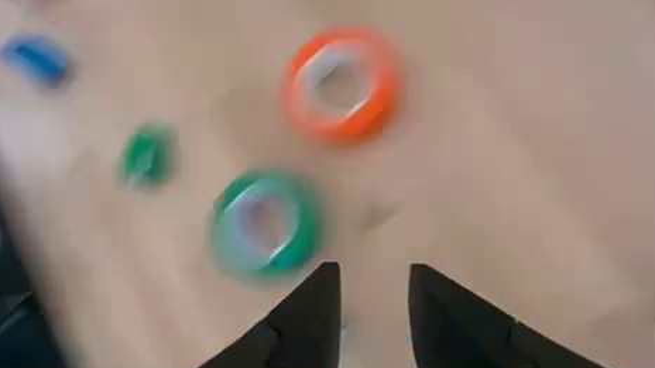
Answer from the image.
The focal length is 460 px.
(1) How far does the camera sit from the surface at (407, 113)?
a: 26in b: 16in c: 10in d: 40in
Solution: c
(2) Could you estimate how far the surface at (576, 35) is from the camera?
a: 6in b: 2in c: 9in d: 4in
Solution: c
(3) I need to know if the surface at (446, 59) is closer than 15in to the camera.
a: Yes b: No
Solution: a
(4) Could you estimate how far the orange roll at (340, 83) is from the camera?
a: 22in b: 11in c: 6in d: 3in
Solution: b
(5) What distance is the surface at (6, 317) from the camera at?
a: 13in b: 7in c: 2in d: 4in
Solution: a
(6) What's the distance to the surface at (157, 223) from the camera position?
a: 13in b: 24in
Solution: a
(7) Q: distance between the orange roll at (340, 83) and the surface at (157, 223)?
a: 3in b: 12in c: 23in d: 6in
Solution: d
